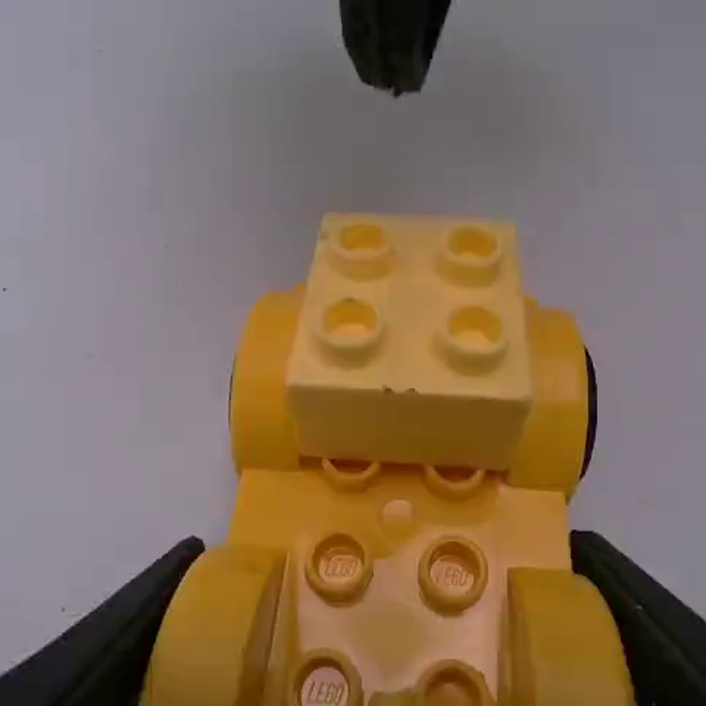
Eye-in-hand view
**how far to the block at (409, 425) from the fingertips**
0.031 m

